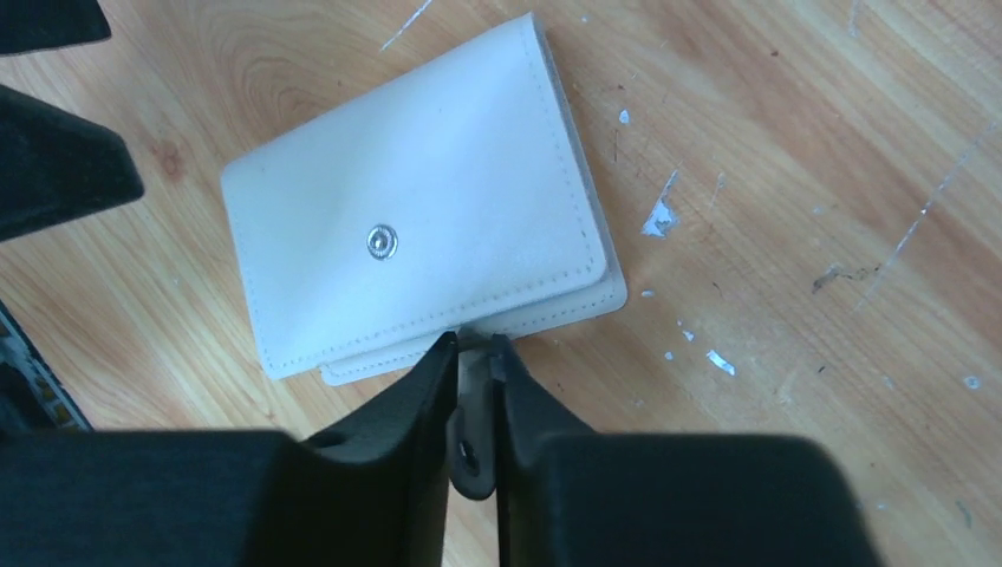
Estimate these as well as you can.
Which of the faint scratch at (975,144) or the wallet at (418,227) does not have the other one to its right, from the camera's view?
the faint scratch
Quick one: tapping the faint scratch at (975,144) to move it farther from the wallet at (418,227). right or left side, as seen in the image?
left
